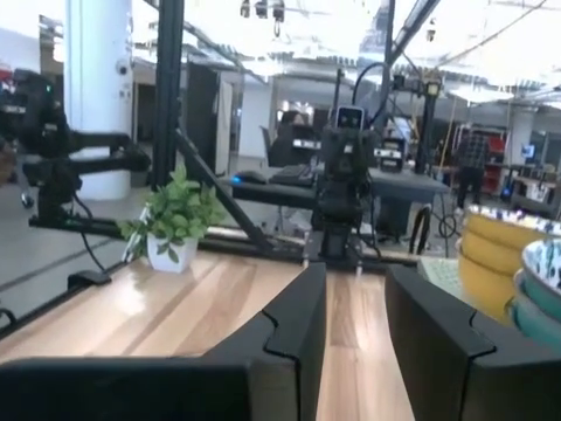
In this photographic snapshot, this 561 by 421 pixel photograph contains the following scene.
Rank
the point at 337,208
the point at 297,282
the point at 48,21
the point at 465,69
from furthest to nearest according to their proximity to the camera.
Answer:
the point at 465,69, the point at 48,21, the point at 337,208, the point at 297,282

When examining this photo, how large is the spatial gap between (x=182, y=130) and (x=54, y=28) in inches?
180.98

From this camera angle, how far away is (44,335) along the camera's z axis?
0.46m

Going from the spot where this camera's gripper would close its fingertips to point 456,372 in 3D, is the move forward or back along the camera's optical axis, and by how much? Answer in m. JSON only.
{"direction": "back", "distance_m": 0.046}

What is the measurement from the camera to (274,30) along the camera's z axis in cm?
498.8

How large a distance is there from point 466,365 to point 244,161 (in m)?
5.24

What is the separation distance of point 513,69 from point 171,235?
18.395ft

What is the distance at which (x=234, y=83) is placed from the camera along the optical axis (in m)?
5.14

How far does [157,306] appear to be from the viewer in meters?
0.55

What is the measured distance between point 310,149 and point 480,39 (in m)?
5.20

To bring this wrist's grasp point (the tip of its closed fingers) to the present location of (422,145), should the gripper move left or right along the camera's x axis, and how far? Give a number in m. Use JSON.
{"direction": "right", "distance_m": 0.681}

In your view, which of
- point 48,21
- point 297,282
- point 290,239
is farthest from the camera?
point 48,21

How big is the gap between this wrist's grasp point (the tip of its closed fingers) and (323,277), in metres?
0.02

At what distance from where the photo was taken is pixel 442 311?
7.2 centimetres

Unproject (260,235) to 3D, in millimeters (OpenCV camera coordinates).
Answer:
(-40, 51, 787)

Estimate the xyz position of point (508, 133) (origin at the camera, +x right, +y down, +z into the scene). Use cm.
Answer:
(313.0, -105.3, 493.3)

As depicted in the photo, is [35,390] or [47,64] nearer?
[35,390]

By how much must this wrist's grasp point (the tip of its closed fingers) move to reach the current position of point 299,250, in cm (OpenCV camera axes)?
(2.1, 6.6, 70.5)

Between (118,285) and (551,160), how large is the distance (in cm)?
569.0

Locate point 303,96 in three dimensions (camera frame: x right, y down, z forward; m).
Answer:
(0.315, -1.522, 5.113)

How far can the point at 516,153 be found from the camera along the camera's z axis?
4.91 meters

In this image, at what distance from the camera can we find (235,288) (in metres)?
0.63

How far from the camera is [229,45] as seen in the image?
5.11 meters

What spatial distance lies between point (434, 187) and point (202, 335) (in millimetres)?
1036

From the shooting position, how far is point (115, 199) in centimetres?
394.4

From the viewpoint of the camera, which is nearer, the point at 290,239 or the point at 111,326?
the point at 111,326

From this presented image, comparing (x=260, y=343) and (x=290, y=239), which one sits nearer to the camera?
(x=260, y=343)
